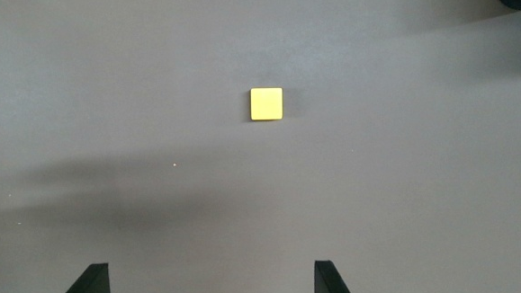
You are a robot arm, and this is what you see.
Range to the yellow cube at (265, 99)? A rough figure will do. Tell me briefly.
Seen from the camera, the yellow cube at (265, 99) lies at a depth of 56 centimetres.
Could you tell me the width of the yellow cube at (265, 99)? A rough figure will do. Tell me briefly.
The physical width of the yellow cube at (265, 99) comes out to 5 centimetres.
